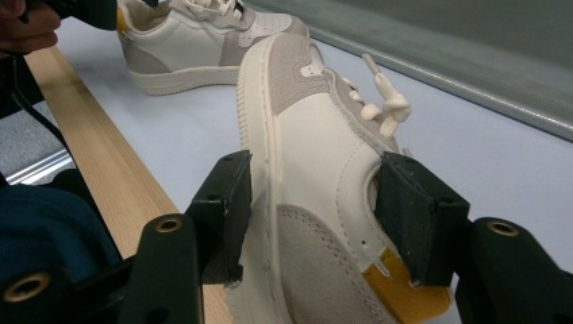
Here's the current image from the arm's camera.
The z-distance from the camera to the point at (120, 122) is 25 cm.
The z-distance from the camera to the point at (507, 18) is 27 cm.
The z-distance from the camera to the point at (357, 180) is 9 cm.
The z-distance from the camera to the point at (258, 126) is 12 cm.
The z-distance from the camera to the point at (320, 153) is 10 cm.
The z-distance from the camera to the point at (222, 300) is 15 cm.
